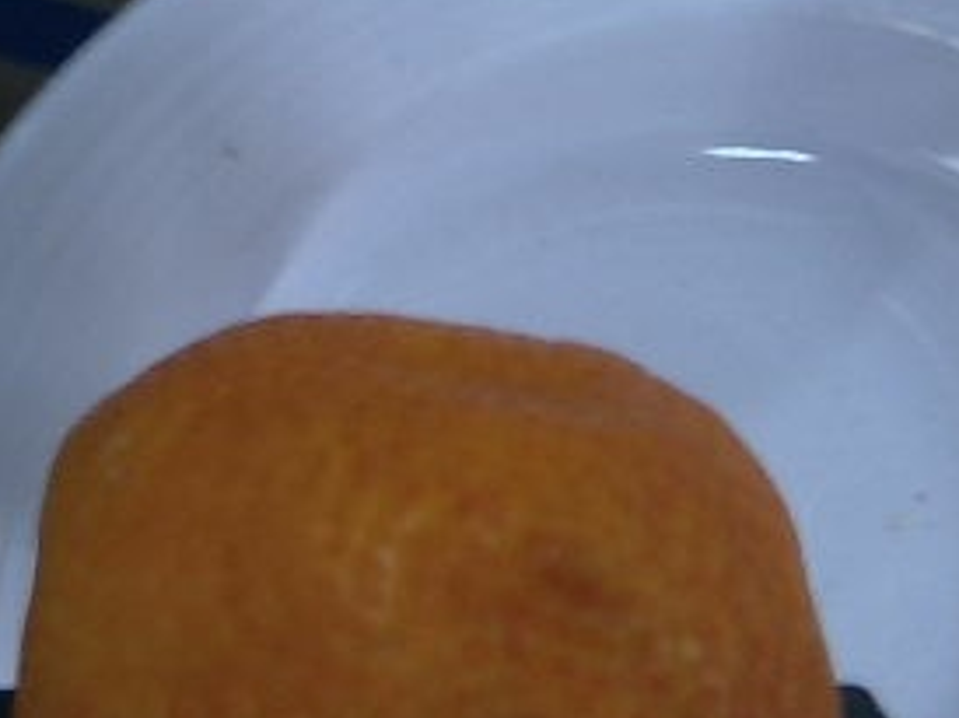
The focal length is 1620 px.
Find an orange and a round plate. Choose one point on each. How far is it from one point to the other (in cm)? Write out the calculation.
Orange: at (425, 681), depth ≈ 12.8 cm
Round plate: at (908, 103), depth ≈ 20.8 cm
Difference across the image ≈ 8.5 cm
Depth difference = 20.8 - 12.8 = 8.0 cm
Straight-line distance = sqrt(difference across the image^2 + depth difference^2) = sqrt(8.5^2 + 8.0^2) = 11.7 cm
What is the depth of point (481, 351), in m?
0.157
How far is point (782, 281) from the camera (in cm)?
22.6
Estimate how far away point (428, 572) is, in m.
0.130
